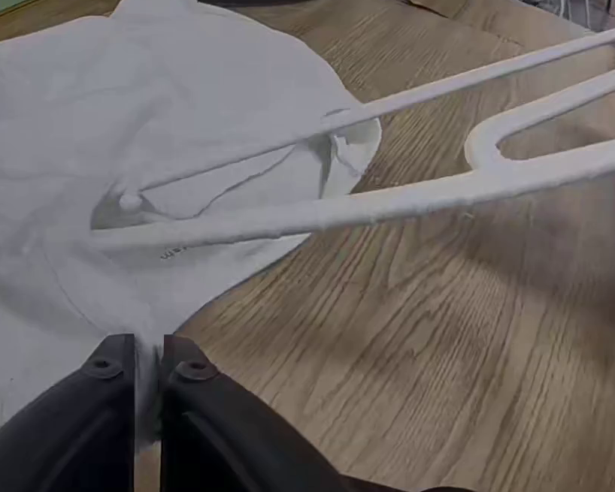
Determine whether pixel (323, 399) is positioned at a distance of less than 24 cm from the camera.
Yes
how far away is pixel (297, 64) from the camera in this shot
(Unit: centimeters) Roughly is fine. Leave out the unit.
30
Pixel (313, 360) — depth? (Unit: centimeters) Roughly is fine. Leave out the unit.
17
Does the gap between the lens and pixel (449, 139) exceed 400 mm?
No
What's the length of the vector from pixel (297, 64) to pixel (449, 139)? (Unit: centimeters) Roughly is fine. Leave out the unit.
12
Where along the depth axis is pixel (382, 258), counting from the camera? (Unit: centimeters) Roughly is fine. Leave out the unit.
21
